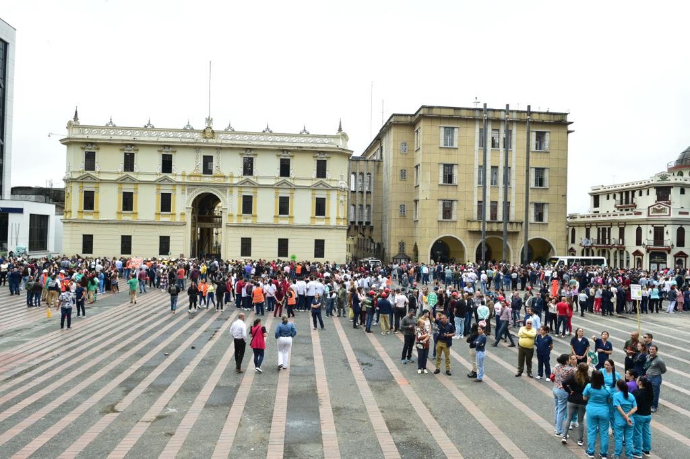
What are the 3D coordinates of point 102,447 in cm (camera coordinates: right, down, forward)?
(-404, 362, 850)

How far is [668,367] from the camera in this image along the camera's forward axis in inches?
567

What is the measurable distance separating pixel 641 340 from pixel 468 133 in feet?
125

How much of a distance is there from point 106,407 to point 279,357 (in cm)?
436

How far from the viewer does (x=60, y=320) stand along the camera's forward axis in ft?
62.1

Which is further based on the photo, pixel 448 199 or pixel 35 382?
pixel 448 199

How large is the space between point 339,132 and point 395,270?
51.7 feet

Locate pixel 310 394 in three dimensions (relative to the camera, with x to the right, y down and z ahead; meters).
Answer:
(-0.77, 3.69, 11.41)

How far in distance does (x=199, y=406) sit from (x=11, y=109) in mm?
65367

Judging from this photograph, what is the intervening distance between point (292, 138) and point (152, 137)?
12.4 meters

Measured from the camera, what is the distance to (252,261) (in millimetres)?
36719

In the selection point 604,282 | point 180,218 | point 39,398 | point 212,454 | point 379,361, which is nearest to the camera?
point 212,454

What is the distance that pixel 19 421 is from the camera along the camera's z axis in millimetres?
9586

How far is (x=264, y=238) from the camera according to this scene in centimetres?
4641

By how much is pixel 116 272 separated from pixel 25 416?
20.4 m

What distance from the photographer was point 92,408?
33.8ft

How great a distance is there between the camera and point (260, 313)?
72.4 ft

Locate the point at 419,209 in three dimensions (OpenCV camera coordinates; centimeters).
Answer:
(685, -183, 4709)

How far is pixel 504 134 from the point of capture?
47.8 m

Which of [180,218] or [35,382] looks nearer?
[35,382]

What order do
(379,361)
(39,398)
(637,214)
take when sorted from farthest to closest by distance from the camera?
(637,214) → (379,361) → (39,398)

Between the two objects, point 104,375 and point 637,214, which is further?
point 637,214

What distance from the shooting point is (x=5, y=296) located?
1034 inches
